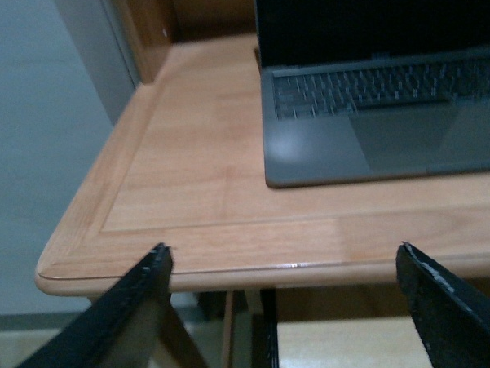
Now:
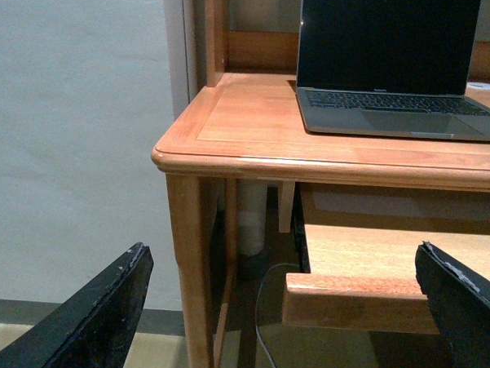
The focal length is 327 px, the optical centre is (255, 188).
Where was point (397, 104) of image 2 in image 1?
[405, 89]
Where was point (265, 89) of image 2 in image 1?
[220, 76]
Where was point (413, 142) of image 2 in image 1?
[432, 184]
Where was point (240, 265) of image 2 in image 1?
hidden
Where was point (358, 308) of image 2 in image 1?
out of view
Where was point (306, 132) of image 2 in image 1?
[267, 185]
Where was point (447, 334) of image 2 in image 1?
on the gripper
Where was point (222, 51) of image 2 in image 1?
[158, 23]
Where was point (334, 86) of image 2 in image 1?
[314, 60]
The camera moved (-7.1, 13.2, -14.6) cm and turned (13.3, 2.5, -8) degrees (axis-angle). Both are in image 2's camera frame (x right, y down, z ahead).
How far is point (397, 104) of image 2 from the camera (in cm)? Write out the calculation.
In image 1: (405, 89)
Lens distortion: small
Without the rotation = (405, 89) rotated by (-13.3, -2.5, 8) degrees = (390, 188)
Disparity in y = 188 - 104 = 84 px
Pixels from centre = 188 - 188 = 0 px
Depth = (focal length * move down - pixels from centre * move ahead) / disparity = (327 * 13.2 - 0 * (-14.6)) / 84 = (4316.4 - 0) / 84 = 4316.4 / 84 = 51.4 cm
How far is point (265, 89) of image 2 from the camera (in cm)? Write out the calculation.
In image 1: (220, 76)
Lens distortion: small
Without the rotation = (220, 76) rotated by (-13.3, -2.5, 8) degrees = (218, 151)
Disparity in y = 151 - 89 = 62 px
Pixels from centre = 151 - 188 = -37 px
Depth = (focal length * move down - pixels from centre * move ahead) / disparity = (327 * 13.2 - (-37) * (-14.6)) / 62 = (4316.4 - 540.2) / 62 = 3776.2 / 62 = 60.9 cm
